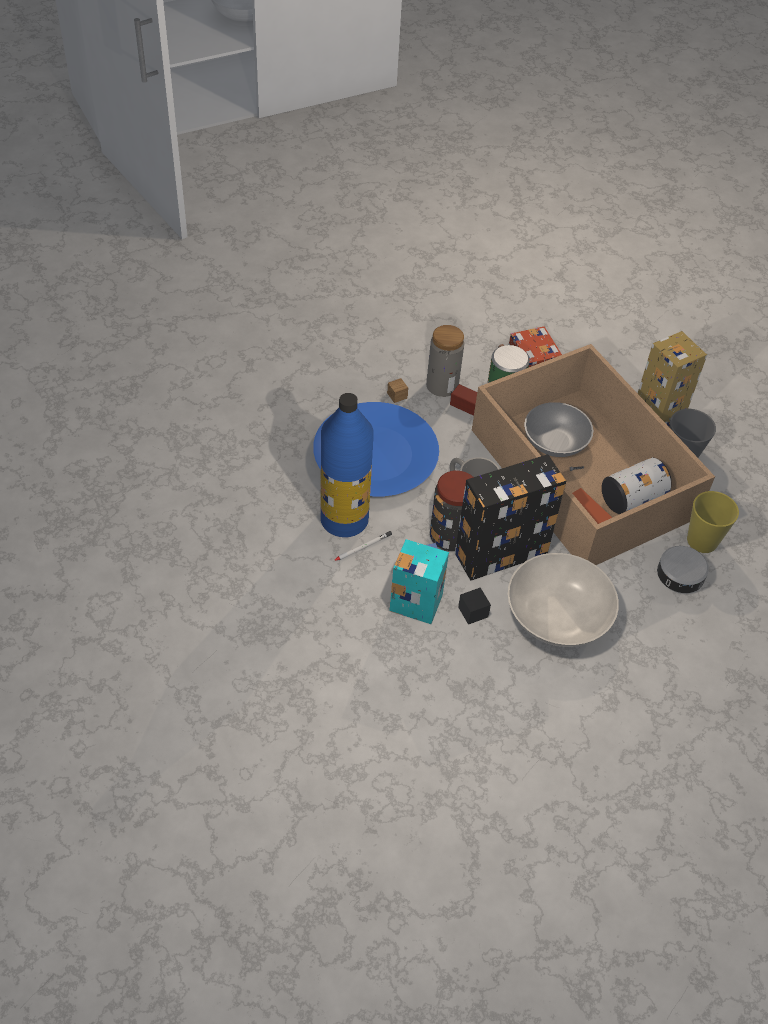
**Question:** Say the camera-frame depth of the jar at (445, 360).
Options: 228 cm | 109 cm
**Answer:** 228 cm

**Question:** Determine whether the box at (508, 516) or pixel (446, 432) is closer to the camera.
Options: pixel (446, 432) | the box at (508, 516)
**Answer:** the box at (508, 516)

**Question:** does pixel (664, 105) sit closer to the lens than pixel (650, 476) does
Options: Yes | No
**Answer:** No

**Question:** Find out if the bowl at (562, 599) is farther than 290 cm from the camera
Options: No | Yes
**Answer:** No

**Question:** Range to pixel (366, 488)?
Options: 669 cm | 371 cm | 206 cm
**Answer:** 206 cm

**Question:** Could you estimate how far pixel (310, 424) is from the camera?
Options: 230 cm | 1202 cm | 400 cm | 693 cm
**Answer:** 230 cm

